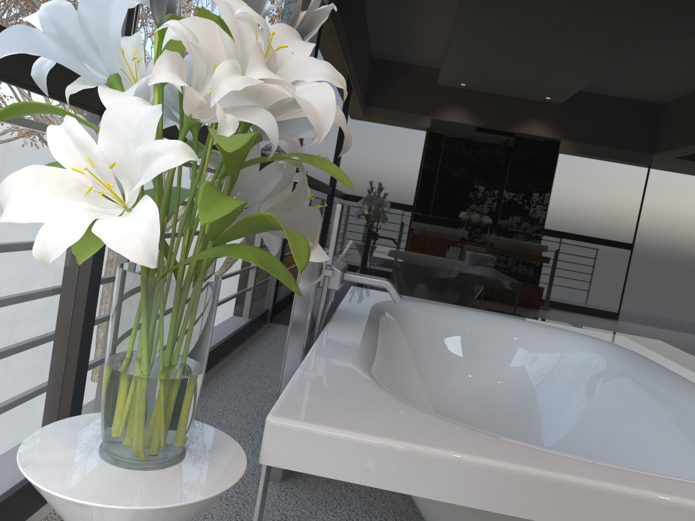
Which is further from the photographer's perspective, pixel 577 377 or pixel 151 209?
pixel 577 377

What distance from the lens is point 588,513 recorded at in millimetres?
975

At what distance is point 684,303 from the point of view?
13.0ft

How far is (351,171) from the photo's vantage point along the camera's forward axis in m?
4.08

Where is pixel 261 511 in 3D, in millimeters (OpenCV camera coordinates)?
(-154, 460, 1078)

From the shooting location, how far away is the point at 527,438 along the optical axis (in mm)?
2474

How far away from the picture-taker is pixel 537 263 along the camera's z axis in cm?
402

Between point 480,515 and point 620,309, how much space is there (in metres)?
3.14

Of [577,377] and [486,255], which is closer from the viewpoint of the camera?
[577,377]

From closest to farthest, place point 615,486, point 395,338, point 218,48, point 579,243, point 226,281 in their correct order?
1. point 218,48
2. point 615,486
3. point 395,338
4. point 226,281
5. point 579,243

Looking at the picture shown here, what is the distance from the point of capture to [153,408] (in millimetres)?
789

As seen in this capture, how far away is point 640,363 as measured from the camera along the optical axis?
228 cm

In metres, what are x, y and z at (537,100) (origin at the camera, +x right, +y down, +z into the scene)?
(1.25, -1.02, 3.96)

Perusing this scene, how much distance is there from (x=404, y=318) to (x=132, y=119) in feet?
6.71

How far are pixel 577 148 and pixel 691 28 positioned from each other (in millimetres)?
1030

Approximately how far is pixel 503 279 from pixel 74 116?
11.8 ft

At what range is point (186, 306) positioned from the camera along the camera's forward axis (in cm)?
79

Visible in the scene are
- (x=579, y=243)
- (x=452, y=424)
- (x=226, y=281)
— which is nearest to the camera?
(x=452, y=424)

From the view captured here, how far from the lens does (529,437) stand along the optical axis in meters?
2.47

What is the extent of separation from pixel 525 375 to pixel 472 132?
6.25 ft

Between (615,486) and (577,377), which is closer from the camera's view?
(615,486)

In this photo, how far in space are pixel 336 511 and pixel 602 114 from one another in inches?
127

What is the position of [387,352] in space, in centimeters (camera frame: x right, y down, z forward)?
(15, 35, 216)
